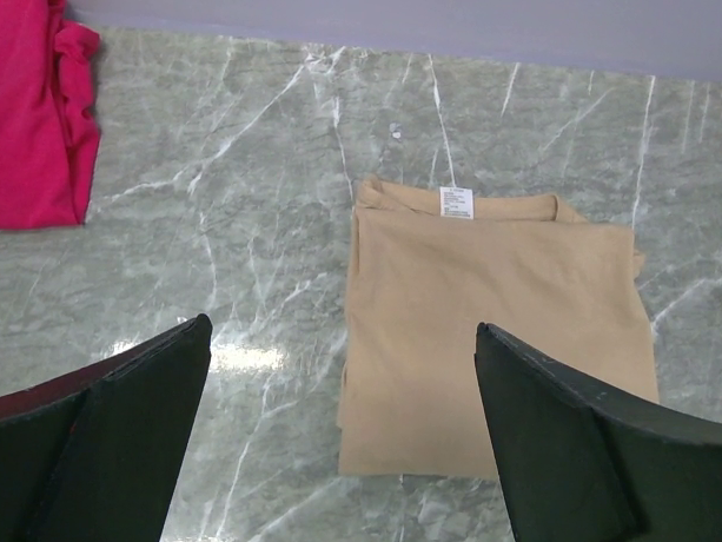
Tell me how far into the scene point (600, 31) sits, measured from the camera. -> 42.9 cm
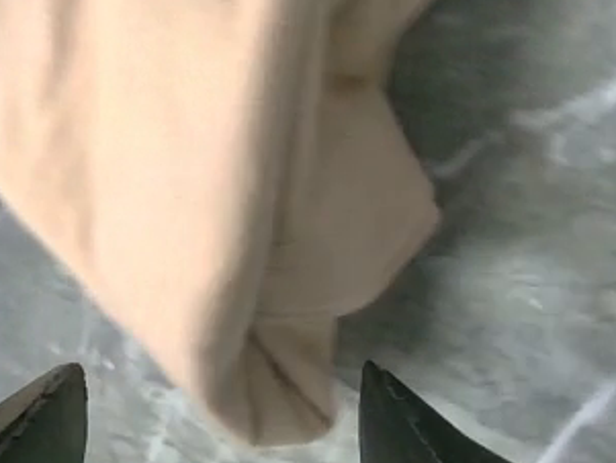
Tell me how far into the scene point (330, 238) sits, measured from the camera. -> 15.0 cm
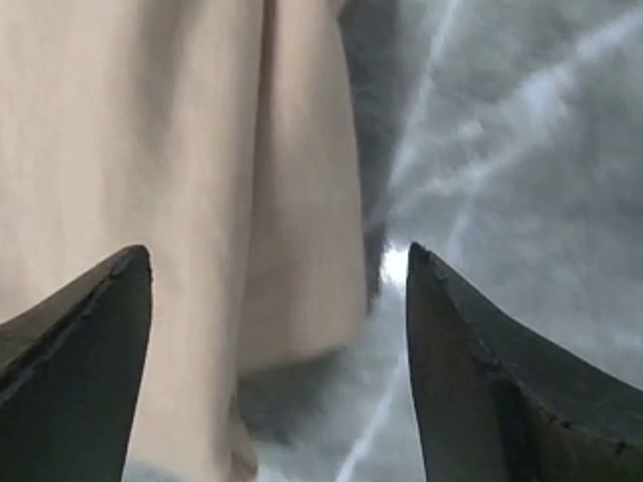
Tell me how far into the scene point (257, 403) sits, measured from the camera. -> 23.5 cm
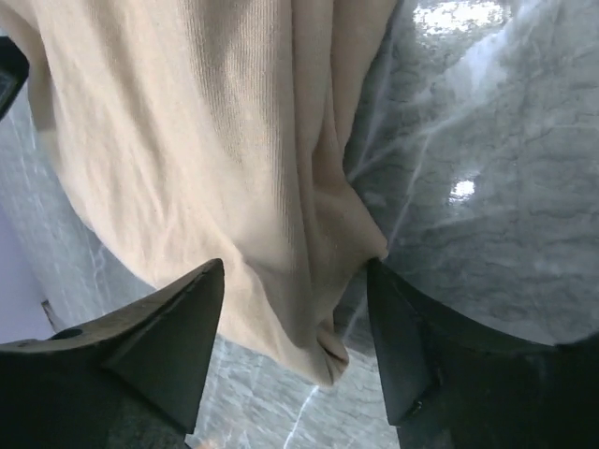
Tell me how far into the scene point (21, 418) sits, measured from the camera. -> 5.0 cm
